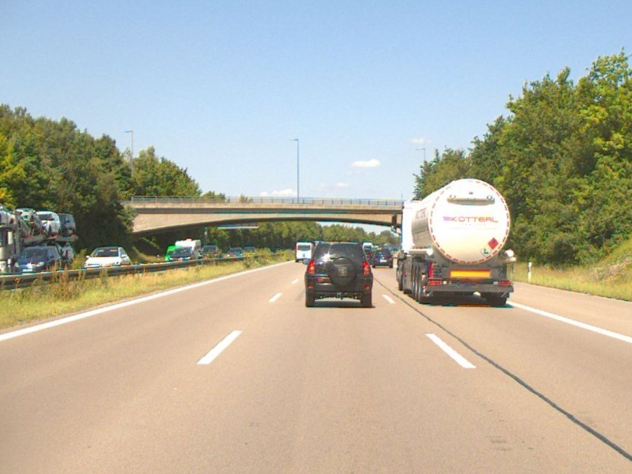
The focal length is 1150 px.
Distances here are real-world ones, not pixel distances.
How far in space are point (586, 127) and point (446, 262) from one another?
37425 mm

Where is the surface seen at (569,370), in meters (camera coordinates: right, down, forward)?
(3.29, 1.66, 14.83)

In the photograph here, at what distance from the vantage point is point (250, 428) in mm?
9739

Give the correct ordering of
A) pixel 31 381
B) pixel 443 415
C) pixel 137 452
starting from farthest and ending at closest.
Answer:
pixel 31 381, pixel 443 415, pixel 137 452

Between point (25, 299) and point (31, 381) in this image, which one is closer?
point (31, 381)

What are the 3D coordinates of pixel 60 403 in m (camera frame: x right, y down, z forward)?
(-2.47, 1.54, 11.19)

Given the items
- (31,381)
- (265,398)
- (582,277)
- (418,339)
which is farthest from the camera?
(582,277)

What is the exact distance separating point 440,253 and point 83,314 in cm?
1060

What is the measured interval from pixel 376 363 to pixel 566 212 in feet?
180

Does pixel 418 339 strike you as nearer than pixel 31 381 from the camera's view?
No

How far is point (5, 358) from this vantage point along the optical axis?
15.5 meters

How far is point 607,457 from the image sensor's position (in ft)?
28.0

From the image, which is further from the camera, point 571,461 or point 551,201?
point 551,201

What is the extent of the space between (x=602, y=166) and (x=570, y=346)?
48817 millimetres

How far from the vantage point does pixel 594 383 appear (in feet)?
43.8

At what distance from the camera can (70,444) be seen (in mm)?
8948

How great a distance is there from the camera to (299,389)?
41.1ft

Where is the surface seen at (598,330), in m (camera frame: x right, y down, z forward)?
(5.67, 1.79, 22.82)

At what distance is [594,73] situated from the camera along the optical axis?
67.8 meters

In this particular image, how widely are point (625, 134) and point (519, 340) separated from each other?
49.8 m

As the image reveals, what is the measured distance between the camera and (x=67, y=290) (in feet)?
98.9

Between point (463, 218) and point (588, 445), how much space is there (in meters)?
21.7

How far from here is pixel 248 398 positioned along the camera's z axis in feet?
38.2
